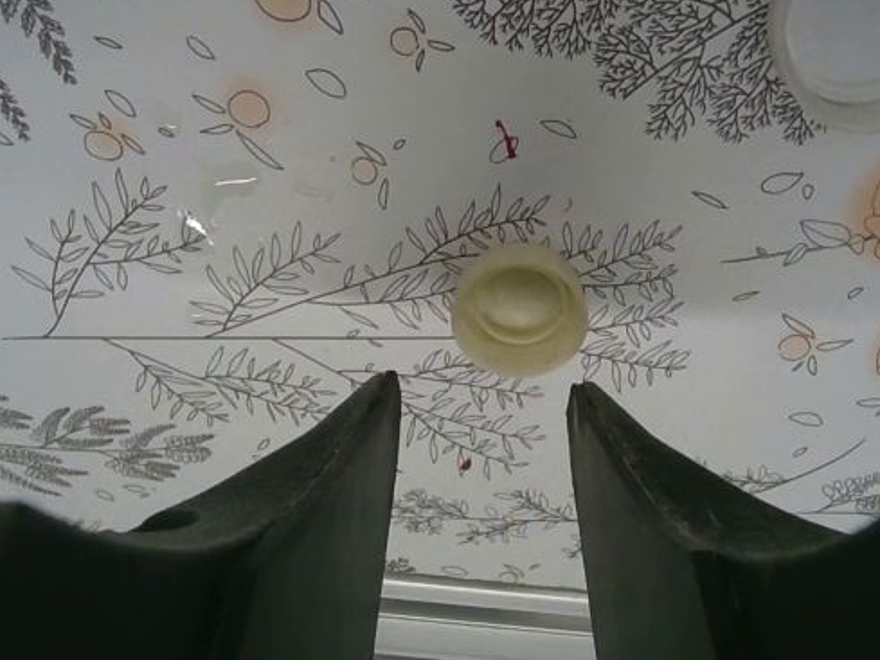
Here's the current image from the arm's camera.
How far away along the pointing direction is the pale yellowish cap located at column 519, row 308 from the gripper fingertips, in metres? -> Around 0.024 m to go.
